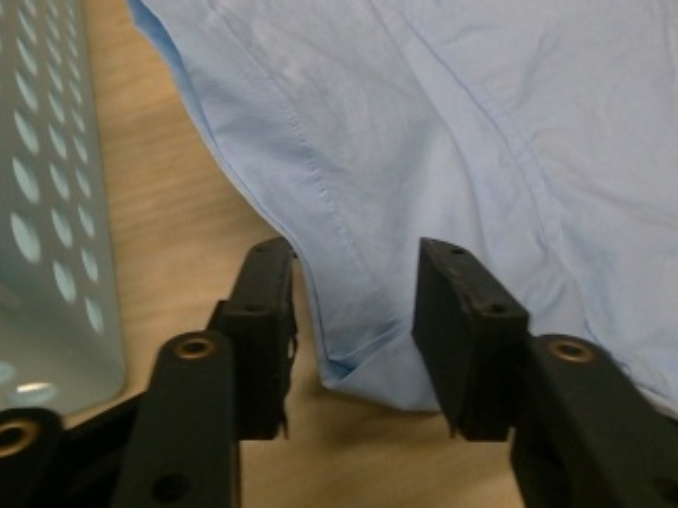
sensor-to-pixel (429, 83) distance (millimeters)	177
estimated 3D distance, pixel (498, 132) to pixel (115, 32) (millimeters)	178
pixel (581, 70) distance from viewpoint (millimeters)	176
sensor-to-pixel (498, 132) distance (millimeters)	161
